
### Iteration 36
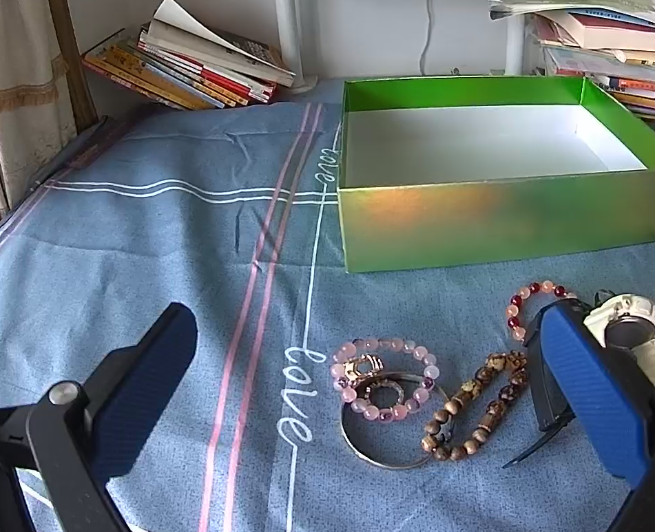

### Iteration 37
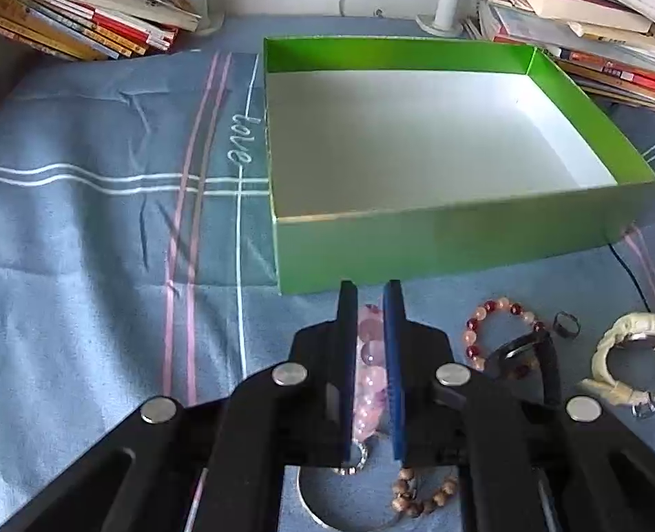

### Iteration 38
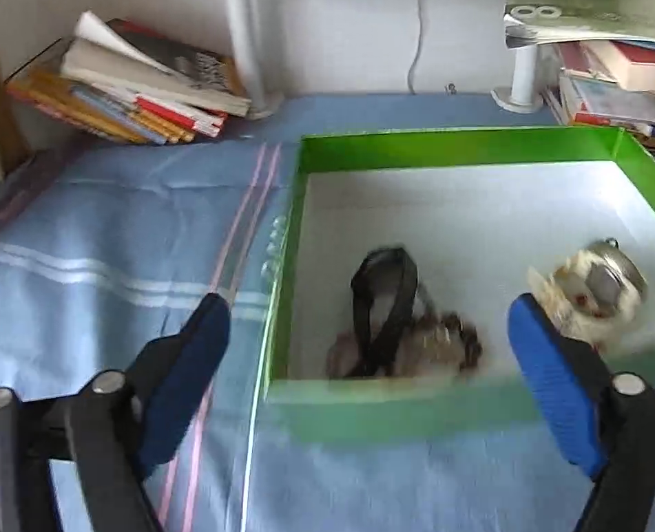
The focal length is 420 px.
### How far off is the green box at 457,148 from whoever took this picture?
roughly 30.2 centimetres

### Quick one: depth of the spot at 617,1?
roughly 25.7 centimetres

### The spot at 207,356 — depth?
roughly 9.5 centimetres

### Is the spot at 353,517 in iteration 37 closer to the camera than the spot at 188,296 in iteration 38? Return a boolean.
true

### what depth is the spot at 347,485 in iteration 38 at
roughly 20.2 centimetres

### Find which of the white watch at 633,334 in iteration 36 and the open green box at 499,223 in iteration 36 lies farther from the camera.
the open green box

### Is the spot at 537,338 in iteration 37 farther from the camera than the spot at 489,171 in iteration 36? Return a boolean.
false

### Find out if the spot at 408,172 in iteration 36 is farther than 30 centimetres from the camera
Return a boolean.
true

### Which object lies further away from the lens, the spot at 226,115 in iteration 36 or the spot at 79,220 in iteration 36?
the spot at 226,115 in iteration 36

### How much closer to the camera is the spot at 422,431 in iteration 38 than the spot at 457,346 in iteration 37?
4.7 centimetres

